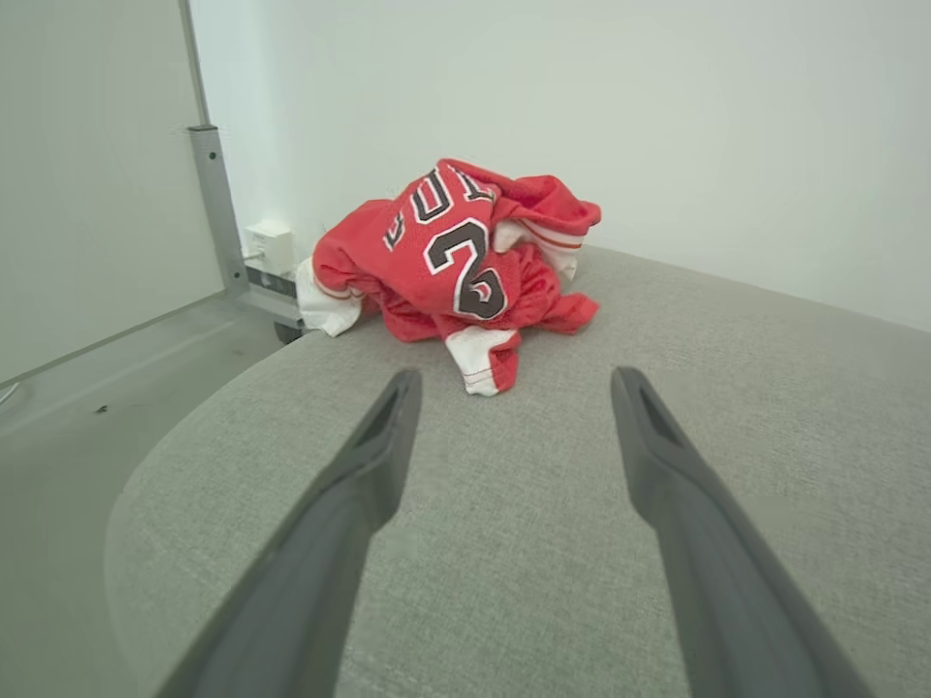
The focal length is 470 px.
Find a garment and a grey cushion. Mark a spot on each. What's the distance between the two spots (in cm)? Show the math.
Garment: at (460, 284), depth ≈ 26.3 cm
Grey cushion: at (921, 459), depth ≈ 26.5 cm
Gap across the image ≈ 28.5 cm
Depth gap = 26.5 − 26.3 = 0.2 cm
Distance = √(gap across the image² + depth gap²) = √(28.5² + 0.2²) = 28.5 cm
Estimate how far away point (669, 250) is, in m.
0.691
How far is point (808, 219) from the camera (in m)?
0.605
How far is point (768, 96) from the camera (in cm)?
56.7
